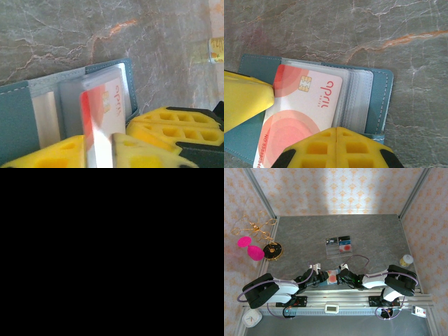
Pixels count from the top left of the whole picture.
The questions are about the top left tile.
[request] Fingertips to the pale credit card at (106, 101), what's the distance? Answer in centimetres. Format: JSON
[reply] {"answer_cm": 2.8}
